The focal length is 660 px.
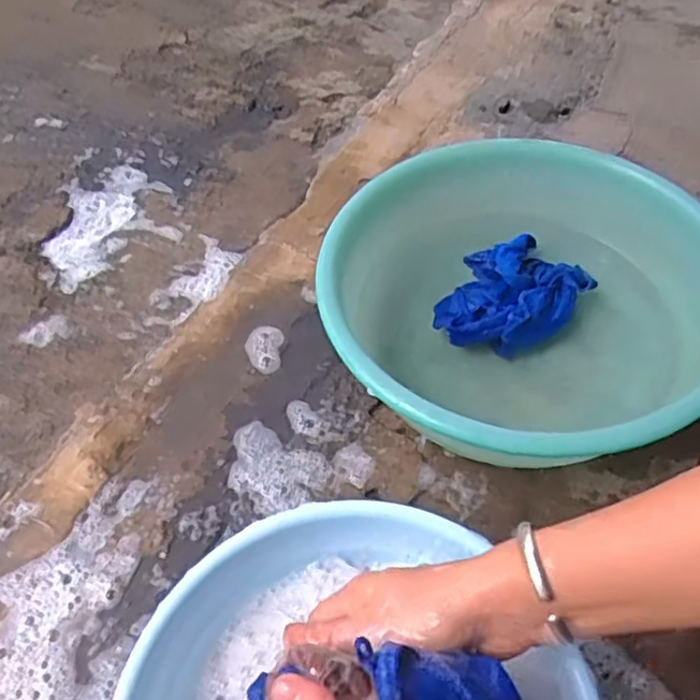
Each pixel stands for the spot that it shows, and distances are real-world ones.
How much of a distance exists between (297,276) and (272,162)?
0.743 feet

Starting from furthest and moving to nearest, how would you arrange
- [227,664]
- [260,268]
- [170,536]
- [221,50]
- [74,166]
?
[221,50] → [74,166] → [260,268] → [170,536] → [227,664]

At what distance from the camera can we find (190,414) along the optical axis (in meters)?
0.643

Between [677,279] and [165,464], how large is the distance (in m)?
0.517

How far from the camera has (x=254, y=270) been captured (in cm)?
74.9

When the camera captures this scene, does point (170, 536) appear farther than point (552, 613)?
Yes

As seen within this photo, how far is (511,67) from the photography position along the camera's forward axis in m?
0.977

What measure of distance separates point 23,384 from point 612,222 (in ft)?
2.037

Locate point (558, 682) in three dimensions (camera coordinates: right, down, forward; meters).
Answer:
(0.129, 0.205, 0.409)

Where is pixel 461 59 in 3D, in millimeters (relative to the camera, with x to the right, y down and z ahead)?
(166, -433, 990)

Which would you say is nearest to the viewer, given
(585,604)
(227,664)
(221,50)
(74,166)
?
(585,604)

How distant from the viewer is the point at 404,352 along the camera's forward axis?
60.9 cm

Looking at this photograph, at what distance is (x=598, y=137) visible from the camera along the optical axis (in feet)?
2.856

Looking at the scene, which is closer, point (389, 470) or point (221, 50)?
point (389, 470)

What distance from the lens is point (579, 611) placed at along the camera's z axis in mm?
325

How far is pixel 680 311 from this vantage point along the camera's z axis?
0.637 m

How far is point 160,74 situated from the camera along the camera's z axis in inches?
42.03

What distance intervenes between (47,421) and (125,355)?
0.321ft

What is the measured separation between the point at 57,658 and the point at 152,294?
37.9cm

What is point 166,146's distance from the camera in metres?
0.940

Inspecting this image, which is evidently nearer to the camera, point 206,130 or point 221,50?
point 206,130

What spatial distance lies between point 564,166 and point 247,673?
1.761 feet

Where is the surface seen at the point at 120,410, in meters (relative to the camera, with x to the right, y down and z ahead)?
(-0.221, 0.059, 0.640)
